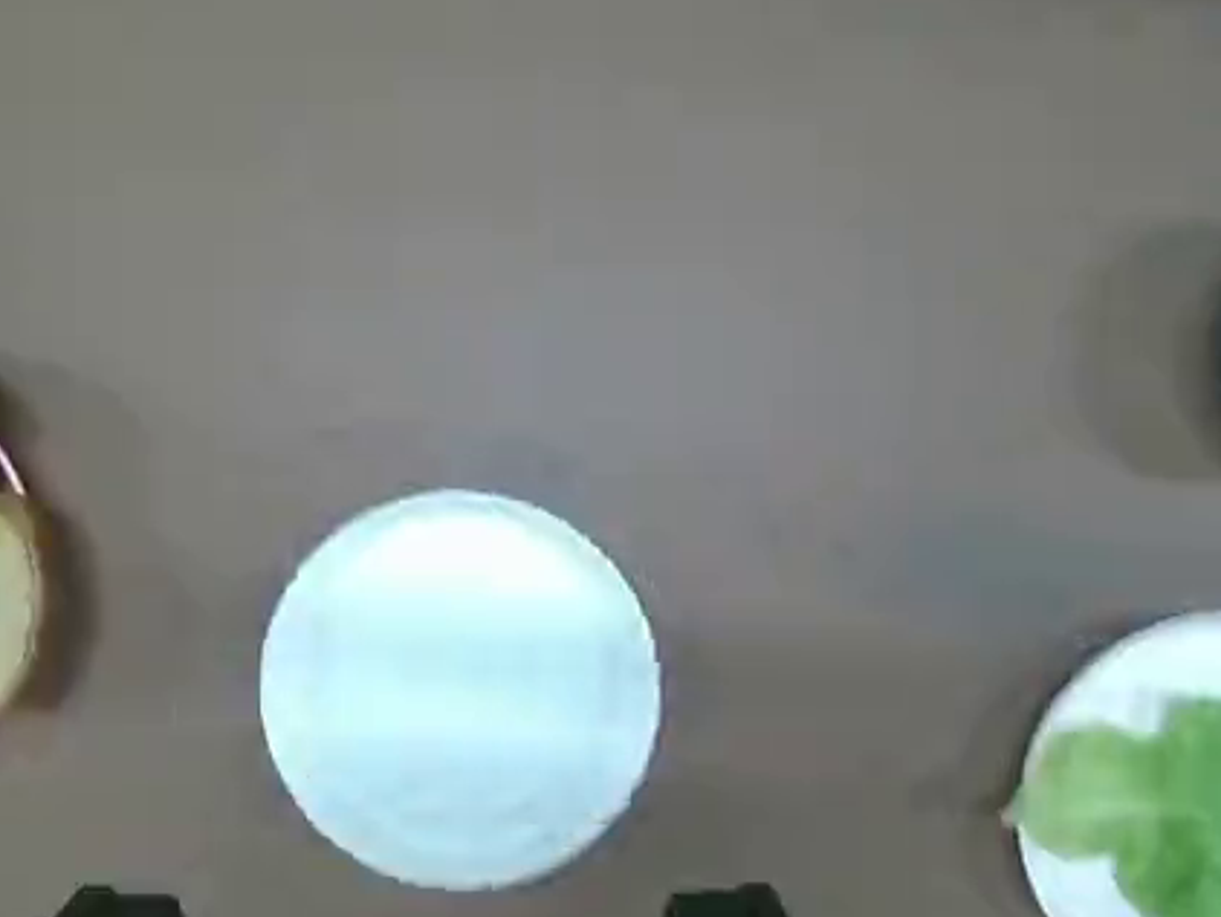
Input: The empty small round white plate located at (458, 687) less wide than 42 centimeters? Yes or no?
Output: yes
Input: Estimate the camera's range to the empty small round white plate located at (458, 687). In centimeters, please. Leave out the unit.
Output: 53.2
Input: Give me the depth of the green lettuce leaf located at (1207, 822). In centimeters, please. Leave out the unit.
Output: 51.5
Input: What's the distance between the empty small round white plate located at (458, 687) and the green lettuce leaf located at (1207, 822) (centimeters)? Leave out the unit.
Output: 35.4
